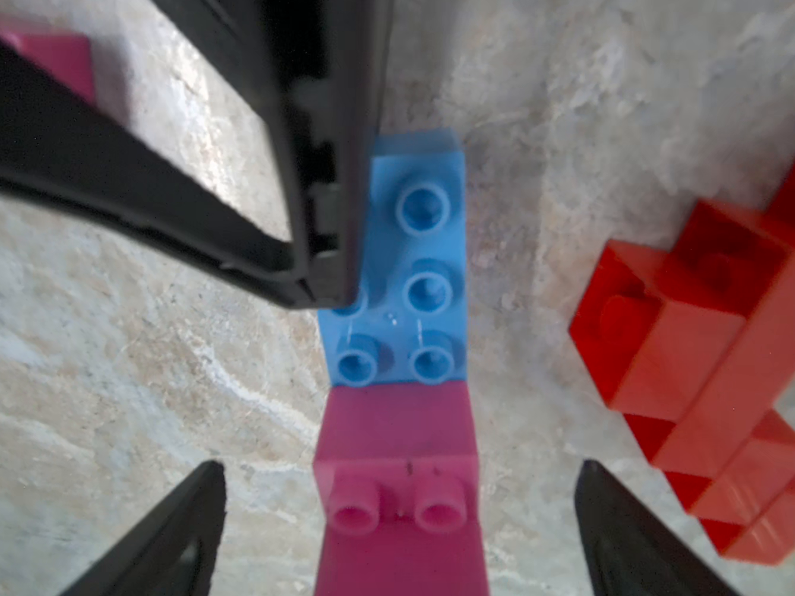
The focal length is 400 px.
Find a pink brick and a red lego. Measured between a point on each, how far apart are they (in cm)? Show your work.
Pink brick: at (398, 460), depth ≈ 7.7 cm
Red lego: at (655, 329), depth ≈ 9.1 cm
Offset in the image plane ≈ 6.2 cm
Depth offset = 9.1 − 7.7 = 1.4 cm
Distance = √(offset in the image plane² + depth offset²) = √(6.2² + 1.4²) = 6.4 cm
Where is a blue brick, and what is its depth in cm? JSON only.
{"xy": [398, 336], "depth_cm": 8.6}
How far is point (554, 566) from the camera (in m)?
0.187
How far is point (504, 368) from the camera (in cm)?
13.8
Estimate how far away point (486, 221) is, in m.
0.115
